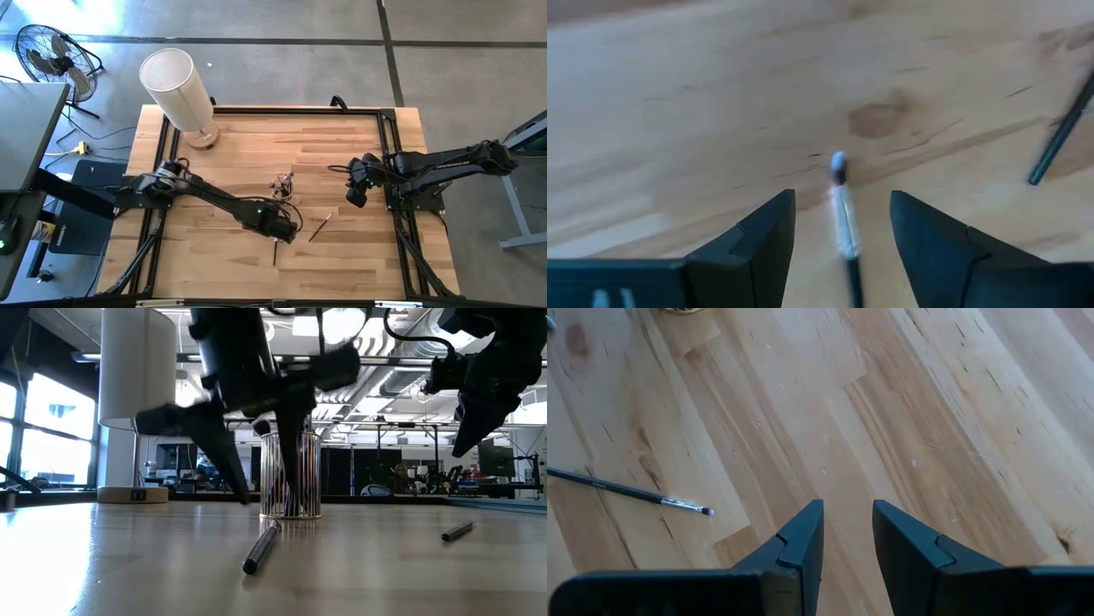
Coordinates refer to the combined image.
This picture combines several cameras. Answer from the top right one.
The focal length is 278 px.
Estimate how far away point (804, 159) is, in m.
0.127
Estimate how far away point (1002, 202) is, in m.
0.158
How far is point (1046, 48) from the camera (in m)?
0.138
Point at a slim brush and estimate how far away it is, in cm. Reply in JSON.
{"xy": [843, 213], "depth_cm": 13.9}
